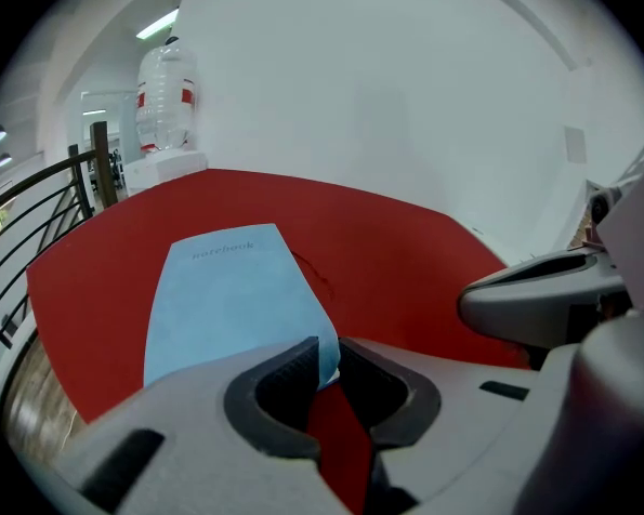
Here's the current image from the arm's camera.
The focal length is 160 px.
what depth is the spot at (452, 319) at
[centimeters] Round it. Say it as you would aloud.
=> seventeen centimetres
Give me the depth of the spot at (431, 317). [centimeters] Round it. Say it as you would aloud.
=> seventeen centimetres
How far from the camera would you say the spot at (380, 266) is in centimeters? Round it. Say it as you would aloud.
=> twenty-three centimetres
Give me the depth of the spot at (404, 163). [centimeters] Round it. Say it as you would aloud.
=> fifty-seven centimetres
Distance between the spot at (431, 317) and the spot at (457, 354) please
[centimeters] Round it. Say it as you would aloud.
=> five centimetres
